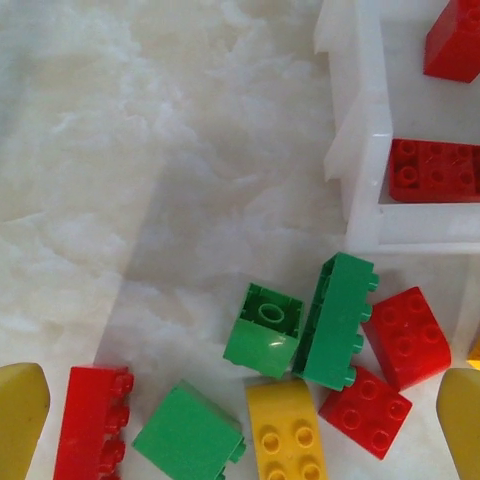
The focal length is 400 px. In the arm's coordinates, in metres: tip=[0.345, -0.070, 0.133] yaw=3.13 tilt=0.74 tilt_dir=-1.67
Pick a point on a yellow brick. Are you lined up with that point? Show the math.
Yellow brick: pixel (287, 440)
Spot straight below the gripper: (224, 371)
Offset right in the image ≈ 0.029 m
Offset up in the image ≈ -0.031 m
Image right, in the arm's axes = (cos(yaw), sin(yaw)) = (cos(3.13), sin(3.13)) = (-1.000, 0.012)
Image up, in the arm's axes = (-sin(yaw), cos(yaw)) = (-0.012, -1.000)
Move = offset right · image right + offset up · image up = 0.029 · (-1.000, 0.012) + (-0.031) · (-0.012, -1.000) = (-0.029, 0.031) m
Goal = tip + move = (0.345, -0.070) + (-0.029, 0.031) = (0.316, -0.039) m
Length of the move = √((-0.029)² + 0.031²) = 0.042 m
Lined up (within 0.02 m)? 0.042 ≥ 0.02, so no
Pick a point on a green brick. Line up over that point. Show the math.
Green brick: pixel (331, 340)
Spot straight below the gripper: (224, 371)
Offset right in the image ≈ 0.049 m
Offset up in the image ≈ 0.016 m
Image right, in the arm's axes = (cos(yaw), sin(yaw)) = (cos(3.13), sin(3.13)) = (-1.000, 0.012)
Image up, in the arm's axes = (-sin(yaw), cos(yaw)) = (-0.012, -1.000)
Move = offset right · image right + offset up · image up = 0.049 · (-1.000, 0.012) + 0.016 · (-0.012, -1.000) = (-0.049, -0.015) m
Goal = tip + move = (0.345, -0.070) + (-0.049, -0.015) = (0.296, -0.085) m
Length of the move = √((-0.049)² + (-0.015)²) = 0.051 m
Already lined up (within 0.02 m)? 0.051 ≥ 0.02, so no
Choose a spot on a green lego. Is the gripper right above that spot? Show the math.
Green lego: pixel (262, 344)
Spot straight below the gripper: (224, 371)
Offset right in the image ≈ 0.017 m
Offset up in the image ≈ 0.013 m
Image right, in the arm's axes = (cos(yaw), sin(yaw)) = (cos(3.13), sin(3.13)) = (-1.000, 0.012)
Image up, in the arm's axes = (-sin(yaw), cos(yaw)) = (-0.012, -1.000)
Move = offset right · image right + offset up · image up = 0.017 · (-1.000, 0.012) + 0.013 · (-0.012, -1.000) = (-0.017, -0.013) m
Goal = tip + move = (0.345, -0.070) + (-0.017, -0.013) = (0.328, -0.083) m
Length of the move = √((-0.017)² + (-0.013)²) = 0.021 m
Lined up (within 0.02 m)? 0.021 ≥ 0.02, so no
